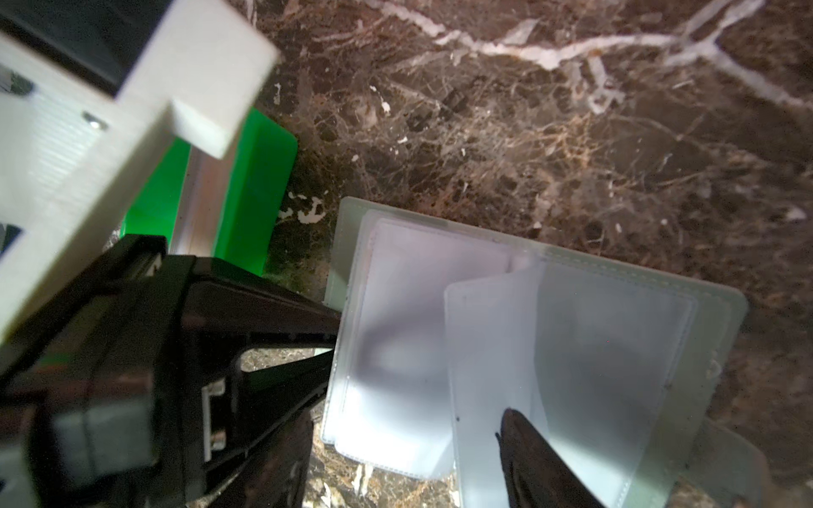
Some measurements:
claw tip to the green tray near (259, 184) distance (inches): 5.3
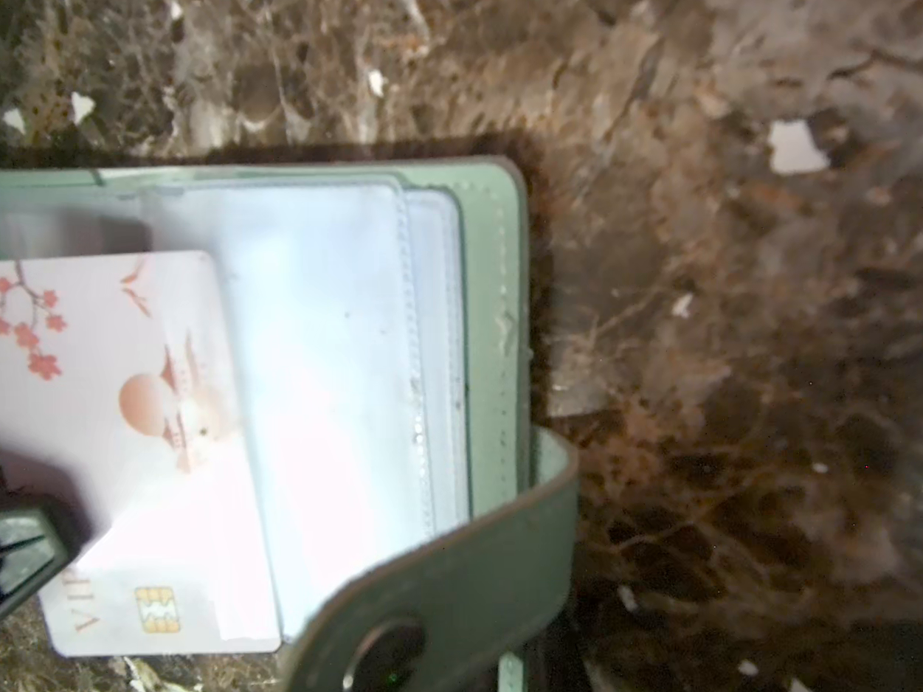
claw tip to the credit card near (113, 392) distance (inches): 3.5
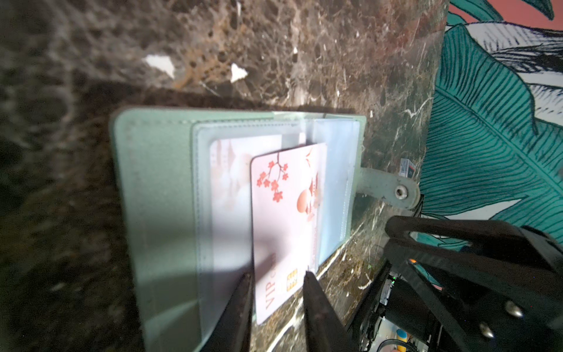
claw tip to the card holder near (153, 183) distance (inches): 2.7
